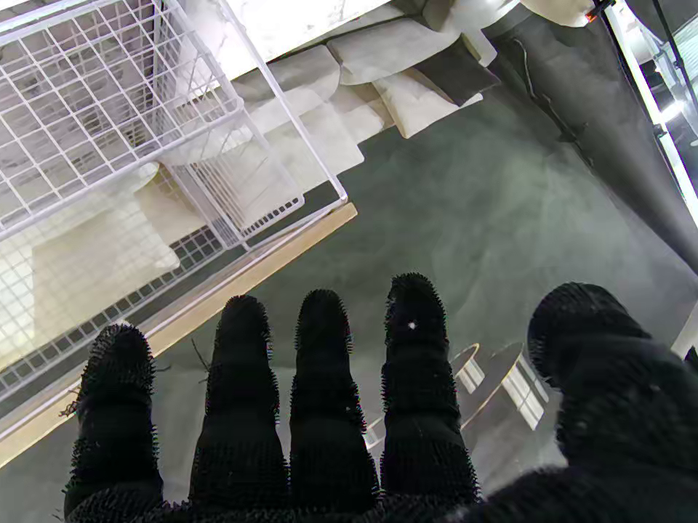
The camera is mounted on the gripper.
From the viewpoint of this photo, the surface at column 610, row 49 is 1.23 m away.
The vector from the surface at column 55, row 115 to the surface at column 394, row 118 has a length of 0.73 m.
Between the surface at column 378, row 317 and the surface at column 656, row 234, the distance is 0.99 m.
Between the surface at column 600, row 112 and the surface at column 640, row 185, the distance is 0.25 m.
